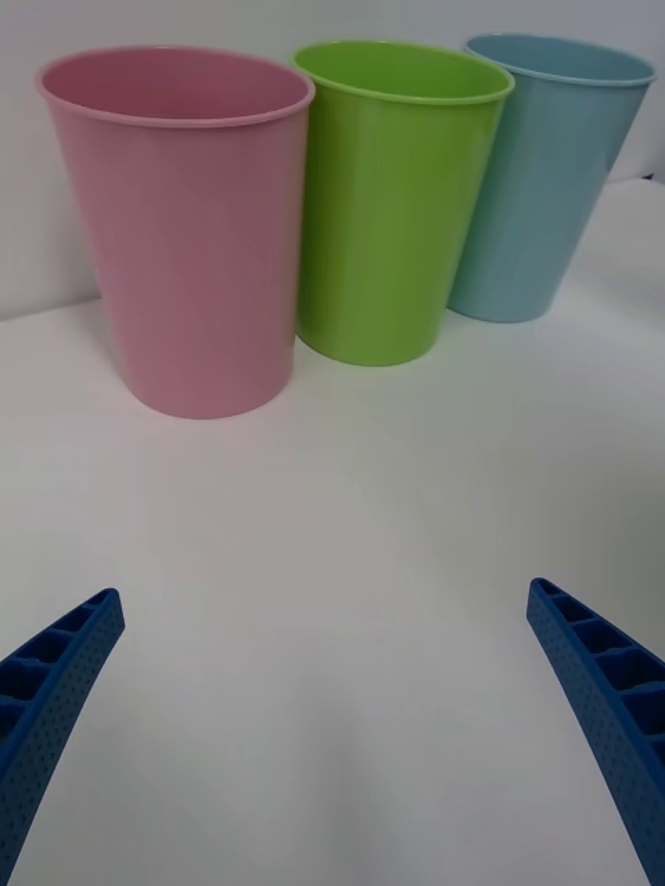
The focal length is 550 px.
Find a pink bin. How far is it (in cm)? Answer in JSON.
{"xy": [186, 222], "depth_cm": 31.3}
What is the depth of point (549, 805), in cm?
24.7
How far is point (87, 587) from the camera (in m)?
0.305
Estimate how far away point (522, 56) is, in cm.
52.6
